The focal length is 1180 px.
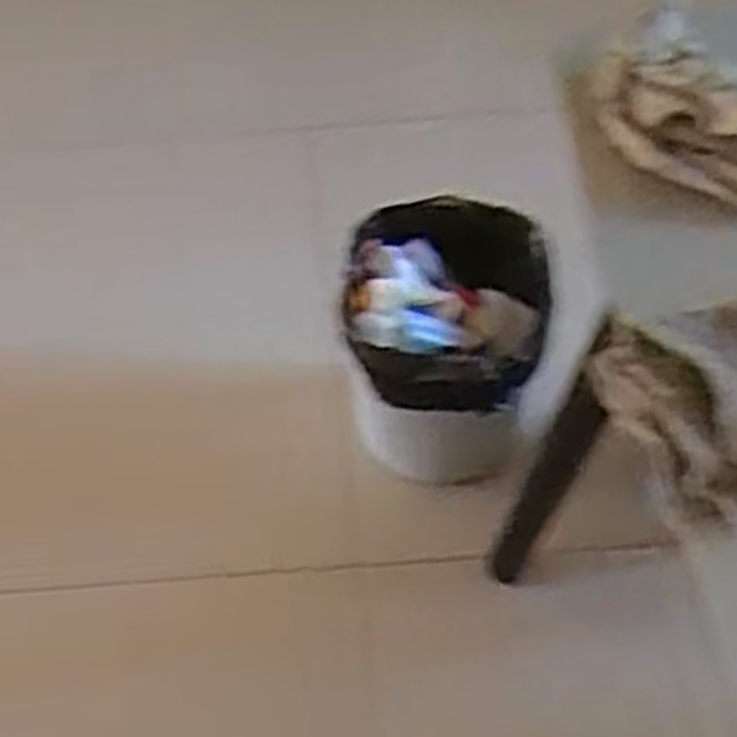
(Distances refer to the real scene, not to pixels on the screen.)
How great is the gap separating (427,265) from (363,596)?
38.6 centimetres

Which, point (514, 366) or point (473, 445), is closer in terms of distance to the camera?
point (514, 366)

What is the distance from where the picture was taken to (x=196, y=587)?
4.436 ft

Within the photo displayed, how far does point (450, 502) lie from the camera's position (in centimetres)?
143.3

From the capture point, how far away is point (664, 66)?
714 millimetres

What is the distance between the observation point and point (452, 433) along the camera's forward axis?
1.49 m

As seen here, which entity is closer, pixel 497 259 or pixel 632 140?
pixel 632 140

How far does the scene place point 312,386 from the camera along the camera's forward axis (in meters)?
1.51

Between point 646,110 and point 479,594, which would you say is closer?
point 646,110

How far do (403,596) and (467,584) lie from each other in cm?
7.4

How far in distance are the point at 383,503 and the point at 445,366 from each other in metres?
0.26

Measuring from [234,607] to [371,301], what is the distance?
0.39 metres

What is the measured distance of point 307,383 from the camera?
1.51 metres

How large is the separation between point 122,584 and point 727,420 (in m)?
0.93

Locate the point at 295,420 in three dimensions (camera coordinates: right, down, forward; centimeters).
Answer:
(-9.3, 6.6, 149.9)

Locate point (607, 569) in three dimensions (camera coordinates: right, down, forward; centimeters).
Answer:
(26.6, 22.6, 134.6)

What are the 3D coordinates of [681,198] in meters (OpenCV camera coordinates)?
(0.190, -0.104, 0.743)

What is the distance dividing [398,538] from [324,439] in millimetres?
172

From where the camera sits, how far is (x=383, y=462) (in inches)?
57.79

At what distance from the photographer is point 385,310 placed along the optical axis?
126.0 centimetres

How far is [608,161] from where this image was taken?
0.80m

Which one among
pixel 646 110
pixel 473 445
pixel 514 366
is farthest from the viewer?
pixel 473 445

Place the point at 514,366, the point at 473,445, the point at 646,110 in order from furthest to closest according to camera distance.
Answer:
the point at 473,445 > the point at 514,366 > the point at 646,110
